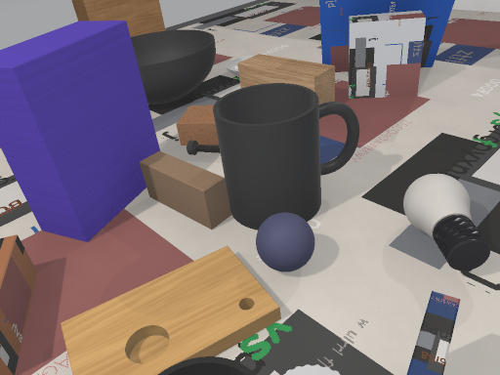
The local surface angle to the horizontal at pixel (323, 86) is 90 degrees.
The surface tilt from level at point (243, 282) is 0 degrees.
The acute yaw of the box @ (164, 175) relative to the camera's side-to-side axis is 42 degrees.
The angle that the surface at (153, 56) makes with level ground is 62 degrees.
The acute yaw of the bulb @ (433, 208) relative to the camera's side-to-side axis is 89 degrees.
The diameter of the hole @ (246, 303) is 0.01 m.
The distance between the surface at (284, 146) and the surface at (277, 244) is 0.07 m.
